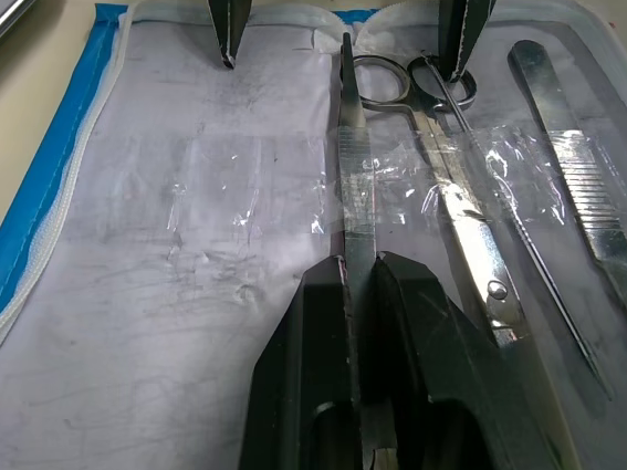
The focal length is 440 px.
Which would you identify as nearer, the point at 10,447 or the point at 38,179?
the point at 10,447

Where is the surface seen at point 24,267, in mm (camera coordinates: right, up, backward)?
(-71, -8, -108)

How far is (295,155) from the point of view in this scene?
0.409 feet

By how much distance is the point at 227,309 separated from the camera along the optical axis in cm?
10.1

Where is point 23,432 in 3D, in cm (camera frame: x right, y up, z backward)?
(-5.8, -4.0, -8.9)

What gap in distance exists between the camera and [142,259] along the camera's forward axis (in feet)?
0.36

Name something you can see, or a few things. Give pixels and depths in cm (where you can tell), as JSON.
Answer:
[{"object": "thin probe", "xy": [543, 270], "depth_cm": 10.3}, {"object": "knurled handle", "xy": [589, 197], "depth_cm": 11.4}, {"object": "flat tweezer", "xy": [352, 147], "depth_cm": 12.1}, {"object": "clear strap", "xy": [429, 175]}]

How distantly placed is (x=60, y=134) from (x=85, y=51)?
0.132 ft

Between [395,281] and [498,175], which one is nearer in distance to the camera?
[395,281]

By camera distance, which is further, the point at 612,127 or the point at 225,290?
the point at 612,127

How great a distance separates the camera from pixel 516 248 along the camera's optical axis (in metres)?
0.10

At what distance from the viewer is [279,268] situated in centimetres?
10.5

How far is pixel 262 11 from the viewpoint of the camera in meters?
0.16

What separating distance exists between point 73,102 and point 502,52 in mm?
142

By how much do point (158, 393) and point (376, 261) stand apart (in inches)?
2.10

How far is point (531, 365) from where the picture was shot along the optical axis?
8.8cm

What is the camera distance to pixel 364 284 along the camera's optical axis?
3.78 inches

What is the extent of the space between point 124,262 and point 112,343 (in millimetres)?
20
